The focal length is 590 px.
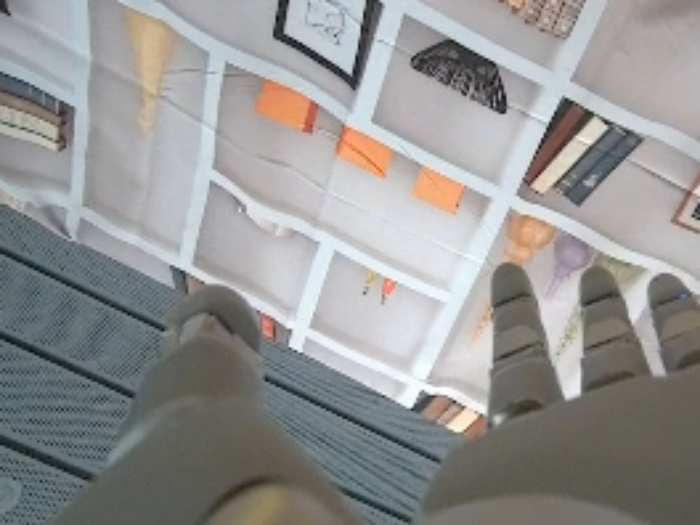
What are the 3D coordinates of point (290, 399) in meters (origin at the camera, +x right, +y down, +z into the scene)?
(-0.133, 0.326, 1.670)

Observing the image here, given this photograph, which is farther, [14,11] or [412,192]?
[14,11]

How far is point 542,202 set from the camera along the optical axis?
0.650 metres

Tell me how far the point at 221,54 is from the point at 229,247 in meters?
0.242

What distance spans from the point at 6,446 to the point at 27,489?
0.328 ft

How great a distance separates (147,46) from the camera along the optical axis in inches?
28.69

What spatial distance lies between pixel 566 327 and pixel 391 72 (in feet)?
1.188

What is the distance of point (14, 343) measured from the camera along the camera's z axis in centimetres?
160.4

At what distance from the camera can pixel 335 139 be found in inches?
27.89

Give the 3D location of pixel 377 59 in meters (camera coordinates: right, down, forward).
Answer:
(0.033, -0.200, 0.639)

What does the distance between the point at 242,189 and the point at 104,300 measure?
1074 mm

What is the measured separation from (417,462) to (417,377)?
894 millimetres

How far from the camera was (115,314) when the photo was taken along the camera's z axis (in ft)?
5.638

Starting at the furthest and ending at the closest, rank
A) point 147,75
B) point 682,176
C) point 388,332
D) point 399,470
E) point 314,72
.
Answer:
point 399,470 → point 388,332 → point 147,75 → point 314,72 → point 682,176

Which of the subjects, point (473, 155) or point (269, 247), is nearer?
point (473, 155)

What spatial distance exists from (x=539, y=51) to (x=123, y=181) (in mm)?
552

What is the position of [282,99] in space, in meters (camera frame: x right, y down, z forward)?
(-0.067, -0.170, 0.705)

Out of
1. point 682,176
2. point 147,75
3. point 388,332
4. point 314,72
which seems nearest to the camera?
point 682,176

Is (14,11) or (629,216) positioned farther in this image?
(14,11)

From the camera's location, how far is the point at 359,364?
2.867ft

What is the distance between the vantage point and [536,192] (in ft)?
2.120

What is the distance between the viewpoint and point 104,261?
72.04 inches

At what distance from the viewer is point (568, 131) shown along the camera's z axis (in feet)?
1.962
